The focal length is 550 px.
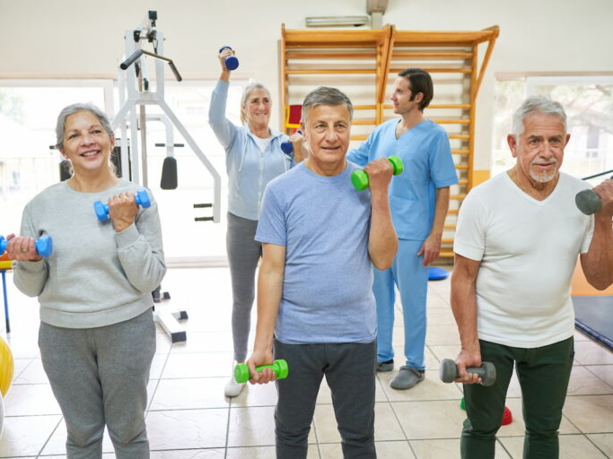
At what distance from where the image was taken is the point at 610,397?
8.45ft

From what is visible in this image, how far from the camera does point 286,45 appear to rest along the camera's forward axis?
16.2ft

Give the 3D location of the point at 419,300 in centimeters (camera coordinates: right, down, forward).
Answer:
(54, 34, 259)

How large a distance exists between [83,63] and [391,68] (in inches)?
111

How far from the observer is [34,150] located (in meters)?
5.32

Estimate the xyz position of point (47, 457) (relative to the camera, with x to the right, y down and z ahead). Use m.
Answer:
(-1.01, 0.89, 2.10)

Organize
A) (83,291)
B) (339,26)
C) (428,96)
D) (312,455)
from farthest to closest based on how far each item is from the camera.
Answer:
(339,26), (428,96), (312,455), (83,291)

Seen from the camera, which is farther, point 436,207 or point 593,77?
point 593,77

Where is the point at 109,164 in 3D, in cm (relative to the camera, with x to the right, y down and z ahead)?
(-59, -19, 162)

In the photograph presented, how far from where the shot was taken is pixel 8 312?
3.56 meters

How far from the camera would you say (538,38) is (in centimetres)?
512

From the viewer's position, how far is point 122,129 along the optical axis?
307 cm

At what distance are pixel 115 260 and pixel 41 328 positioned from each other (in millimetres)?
295

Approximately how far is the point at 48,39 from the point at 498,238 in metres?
4.76

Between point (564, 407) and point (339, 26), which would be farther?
point (339, 26)

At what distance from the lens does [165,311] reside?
3740 millimetres

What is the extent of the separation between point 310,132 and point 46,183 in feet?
15.7

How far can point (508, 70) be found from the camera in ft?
17.0

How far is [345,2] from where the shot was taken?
499 centimetres

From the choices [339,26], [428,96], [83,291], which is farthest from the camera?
[339,26]

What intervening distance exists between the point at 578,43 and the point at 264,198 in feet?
15.8

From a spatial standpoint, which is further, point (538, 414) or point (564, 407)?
point (564, 407)

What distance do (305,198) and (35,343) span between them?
8.60 feet
